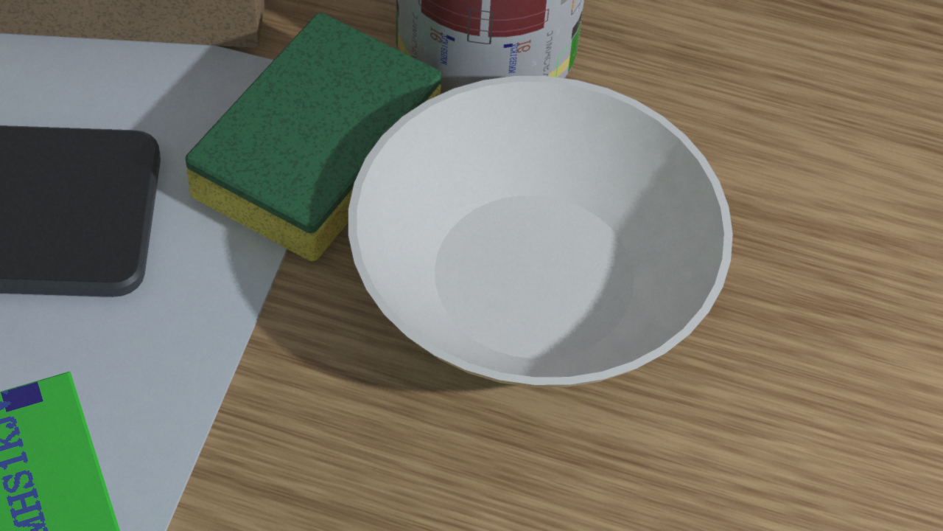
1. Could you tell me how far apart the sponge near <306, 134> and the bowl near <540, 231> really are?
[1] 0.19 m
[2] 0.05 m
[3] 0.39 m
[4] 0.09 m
4
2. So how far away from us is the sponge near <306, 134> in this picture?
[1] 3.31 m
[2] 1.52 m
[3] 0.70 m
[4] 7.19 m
3
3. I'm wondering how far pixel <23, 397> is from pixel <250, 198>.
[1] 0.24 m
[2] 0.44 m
1
